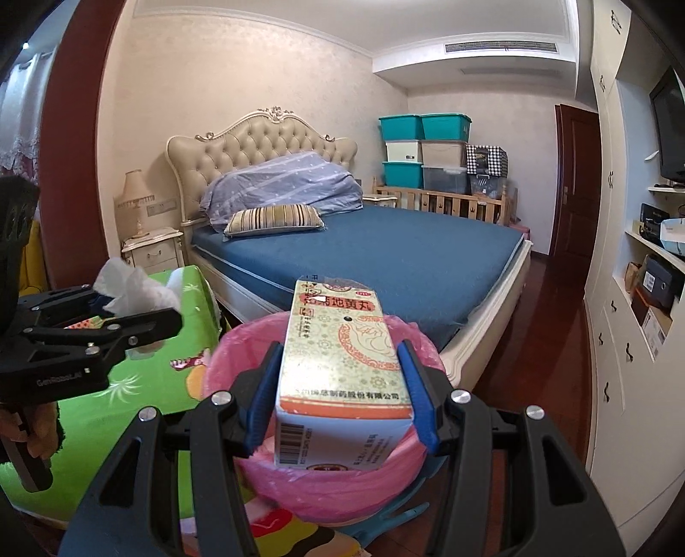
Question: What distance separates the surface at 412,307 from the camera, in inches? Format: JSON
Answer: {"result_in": 25.8}

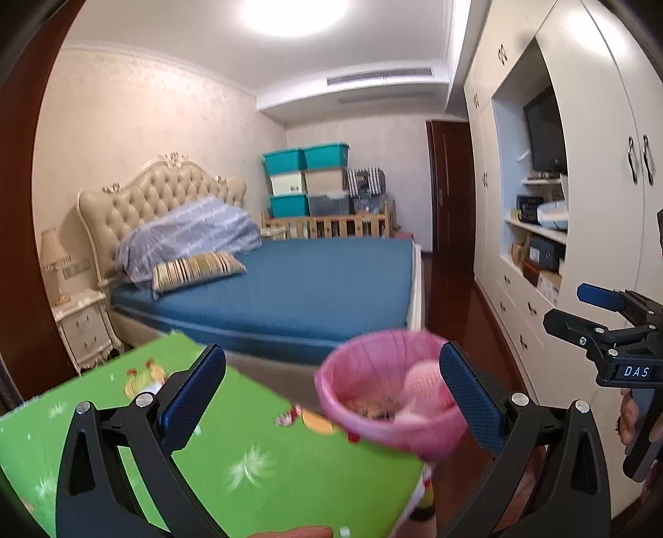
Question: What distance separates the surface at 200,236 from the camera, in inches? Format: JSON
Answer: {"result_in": 67.4}

